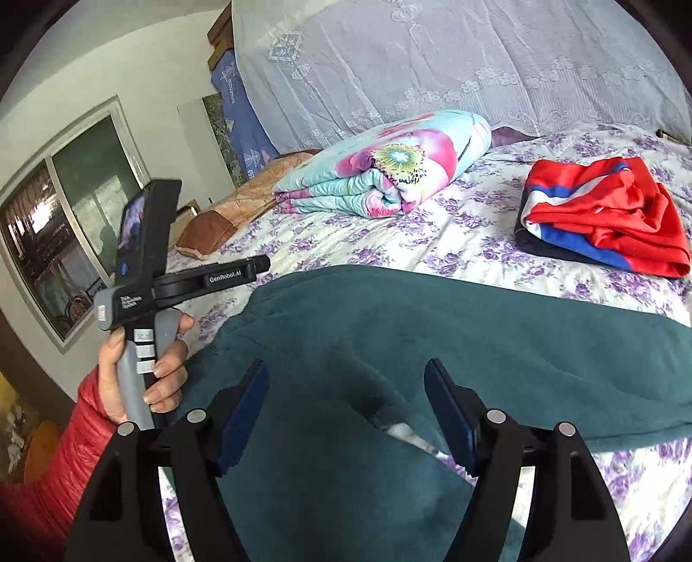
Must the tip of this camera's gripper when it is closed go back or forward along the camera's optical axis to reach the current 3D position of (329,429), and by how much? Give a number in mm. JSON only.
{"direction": "forward", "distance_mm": 46}

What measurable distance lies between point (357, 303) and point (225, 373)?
15.2 cm

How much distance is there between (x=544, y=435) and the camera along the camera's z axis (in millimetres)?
62

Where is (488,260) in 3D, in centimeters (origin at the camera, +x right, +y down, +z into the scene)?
(16.1, -4.0, 27.5)

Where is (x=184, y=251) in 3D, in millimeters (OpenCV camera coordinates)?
(-542, -144, 751)

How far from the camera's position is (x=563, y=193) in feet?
0.792

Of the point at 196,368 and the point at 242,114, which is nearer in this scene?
the point at 196,368

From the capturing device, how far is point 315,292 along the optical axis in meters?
0.299

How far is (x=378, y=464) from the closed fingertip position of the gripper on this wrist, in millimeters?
75

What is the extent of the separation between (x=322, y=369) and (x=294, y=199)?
20.00 inches

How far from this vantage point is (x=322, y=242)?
430 mm

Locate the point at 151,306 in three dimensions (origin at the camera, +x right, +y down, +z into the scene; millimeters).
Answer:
(-139, 8, 151)

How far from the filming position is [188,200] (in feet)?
4.584

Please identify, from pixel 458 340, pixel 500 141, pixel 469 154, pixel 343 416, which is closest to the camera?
pixel 343 416

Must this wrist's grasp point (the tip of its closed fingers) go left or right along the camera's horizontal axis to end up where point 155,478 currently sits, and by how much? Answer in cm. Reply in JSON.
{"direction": "left", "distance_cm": 6.4}

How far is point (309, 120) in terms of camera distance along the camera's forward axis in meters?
0.854

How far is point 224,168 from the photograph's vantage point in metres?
1.499

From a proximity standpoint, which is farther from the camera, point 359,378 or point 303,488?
point 359,378

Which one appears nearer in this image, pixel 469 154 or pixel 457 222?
pixel 457 222

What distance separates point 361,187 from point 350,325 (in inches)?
11.04

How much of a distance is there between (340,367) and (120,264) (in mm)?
199

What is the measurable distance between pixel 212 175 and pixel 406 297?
171.8cm

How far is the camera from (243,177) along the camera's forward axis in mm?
1466

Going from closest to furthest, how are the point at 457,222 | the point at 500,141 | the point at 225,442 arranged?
the point at 225,442 < the point at 457,222 < the point at 500,141

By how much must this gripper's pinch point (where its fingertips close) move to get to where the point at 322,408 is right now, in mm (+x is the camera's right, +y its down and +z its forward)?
(-20, 50, 61)

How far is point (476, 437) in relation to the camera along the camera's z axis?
65 millimetres

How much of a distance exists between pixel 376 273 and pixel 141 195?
254 mm
